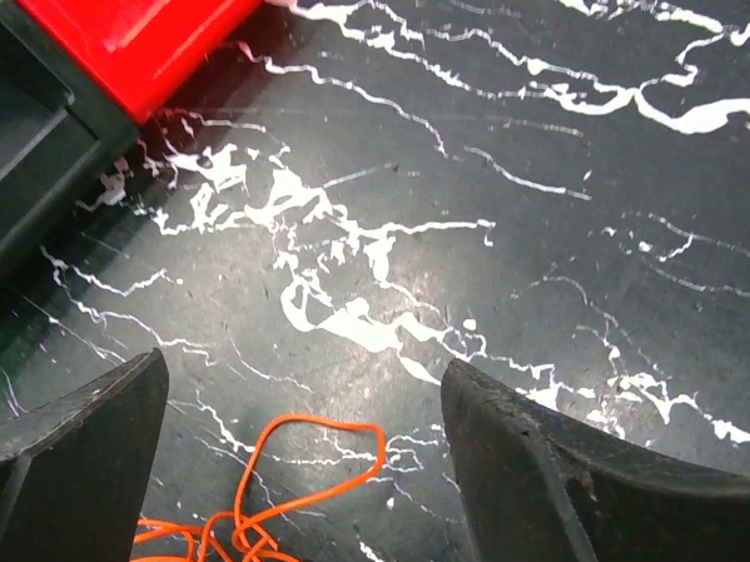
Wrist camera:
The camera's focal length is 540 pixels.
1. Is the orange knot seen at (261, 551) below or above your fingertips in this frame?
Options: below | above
below
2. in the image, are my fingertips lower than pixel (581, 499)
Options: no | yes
no
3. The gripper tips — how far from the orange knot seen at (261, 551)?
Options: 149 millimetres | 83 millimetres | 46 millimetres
83 millimetres
